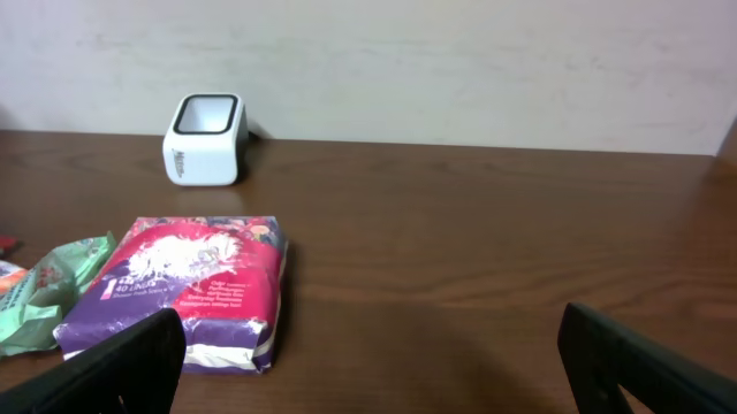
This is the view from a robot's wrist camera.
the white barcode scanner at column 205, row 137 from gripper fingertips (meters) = 0.422
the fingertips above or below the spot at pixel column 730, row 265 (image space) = below
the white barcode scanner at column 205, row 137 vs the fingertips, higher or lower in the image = higher
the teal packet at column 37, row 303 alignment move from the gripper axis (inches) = 8.8 left; 3.7 down
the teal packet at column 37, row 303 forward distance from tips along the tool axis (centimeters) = 12.8
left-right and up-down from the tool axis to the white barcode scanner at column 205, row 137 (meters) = 0.196 left; 0.041 down
